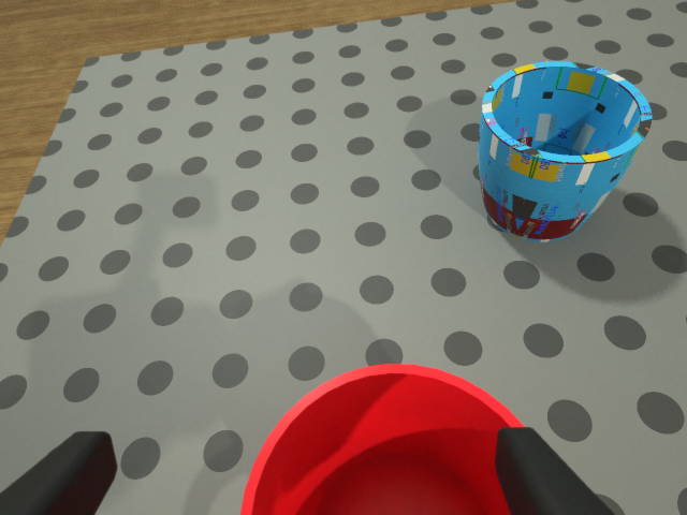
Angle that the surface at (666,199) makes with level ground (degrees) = 0
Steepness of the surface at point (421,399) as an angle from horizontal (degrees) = 90
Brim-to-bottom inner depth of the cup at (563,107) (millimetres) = 68
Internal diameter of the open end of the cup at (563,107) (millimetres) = 69
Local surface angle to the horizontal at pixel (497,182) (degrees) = 84
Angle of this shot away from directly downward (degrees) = 36
